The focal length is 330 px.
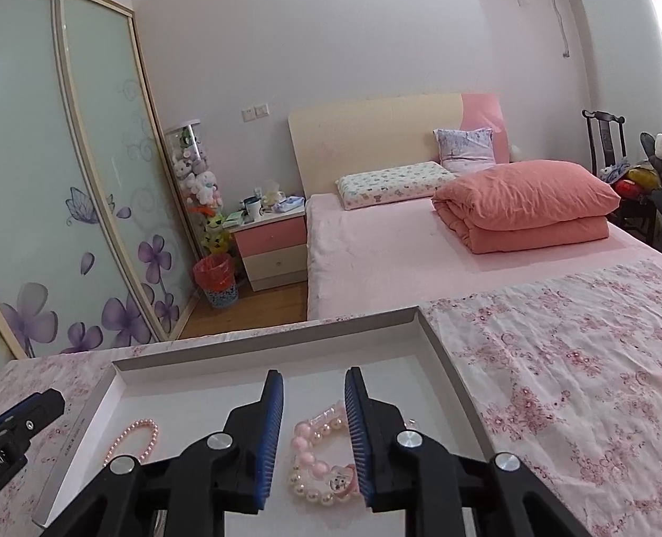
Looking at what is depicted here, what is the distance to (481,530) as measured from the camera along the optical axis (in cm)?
5.3

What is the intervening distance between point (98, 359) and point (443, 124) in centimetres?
221.7

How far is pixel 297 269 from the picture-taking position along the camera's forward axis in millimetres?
2018

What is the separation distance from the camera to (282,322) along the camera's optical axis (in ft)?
5.589

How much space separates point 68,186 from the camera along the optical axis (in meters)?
1.050

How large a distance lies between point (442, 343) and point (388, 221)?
129.1 cm

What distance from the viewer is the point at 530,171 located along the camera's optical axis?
104.8cm

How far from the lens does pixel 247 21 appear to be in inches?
65.24

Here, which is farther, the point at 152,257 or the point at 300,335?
the point at 152,257

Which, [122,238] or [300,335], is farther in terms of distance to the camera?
[122,238]

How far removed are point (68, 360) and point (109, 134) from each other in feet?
5.016

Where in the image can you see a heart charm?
(320,477)

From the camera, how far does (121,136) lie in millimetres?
1476

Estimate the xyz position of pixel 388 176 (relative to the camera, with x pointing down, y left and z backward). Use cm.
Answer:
(-54.7, -34.0, -185.4)

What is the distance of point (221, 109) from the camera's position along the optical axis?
6.277 feet

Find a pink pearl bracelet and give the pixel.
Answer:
(141, 437)

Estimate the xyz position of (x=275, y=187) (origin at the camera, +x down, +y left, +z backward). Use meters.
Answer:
(-0.530, 0.353, -2.046)

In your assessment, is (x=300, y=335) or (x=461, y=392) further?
(x=300, y=335)

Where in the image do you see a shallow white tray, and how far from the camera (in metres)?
(262, 348), 0.290 metres

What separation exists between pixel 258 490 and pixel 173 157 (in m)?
2.154
